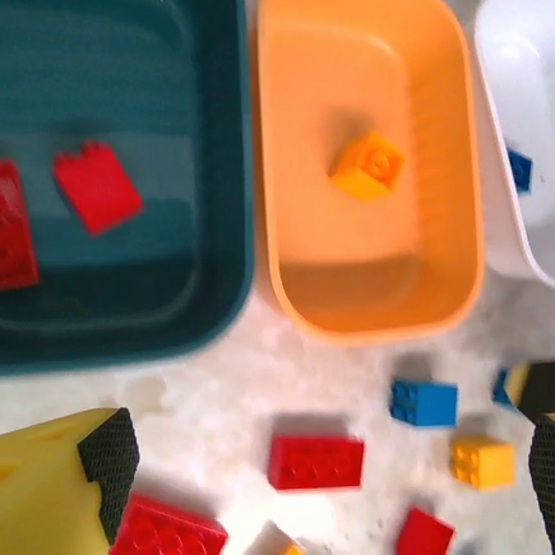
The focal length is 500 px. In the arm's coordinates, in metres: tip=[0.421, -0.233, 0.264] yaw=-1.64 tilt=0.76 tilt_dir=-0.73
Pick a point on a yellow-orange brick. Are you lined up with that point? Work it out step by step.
Yellow-orange brick: at (481, 458)
Spot straight below the gripper: (150, 356)
Offset right in the picture ≈ 0.258 m
Offset up in the picture ≈ -0.090 m
Picture right, in the arm's axes = (cos(yaw), sin(yaw)) = (cos(-1.64), sin(-1.64)) = (-0.069, -0.998)
Picture up, in the arm's axes = (-sin(yaw), cos(yaw)) = (0.998, -0.069)
Move = offset right · picture right + offset up · picture up = 0.258 · (-0.069, -0.998) + (-0.090) · (0.998, -0.069) = (-0.108, -0.251) m
Goal = tip + move = (0.421, -0.233) + (-0.108, -0.251) = (0.313, -0.484) m
Length of the move = √((-0.108)² + (-0.251)²) = 0.273 m
Lined up (within 0.02 m)? 0.273 ≥ 0.02, so no
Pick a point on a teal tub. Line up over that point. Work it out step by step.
Teal tub: at (66, 44)
Spot straight below the gripper: (150, 356)
Offset right in the picture ≈ -0.047 m
Offset up in the picture ≈ 0.181 m
Picture right, in the arm's axes = (cos(yaw), sin(yaw)) = (cos(-1.64), sin(-1.64)) = (-0.069, -0.998)
Picture up, in the arm's axes = (-sin(yaw), cos(yaw)) = (0.998, -0.069)
Move = offset right · picture right + offset up · picture up = -0.047 · (-0.069, -0.998) + 0.181 · (0.998, -0.069) = (0.184, 0.034) m
Goal = tip + move = (0.421, -0.233) + (0.184, 0.034) = (0.605, -0.199) m
Length of the move = √(0.184² + 0.034²) = 0.187 m
Lined up before moving (within 0.02 m)? 0.187 ≥ 0.02, so no
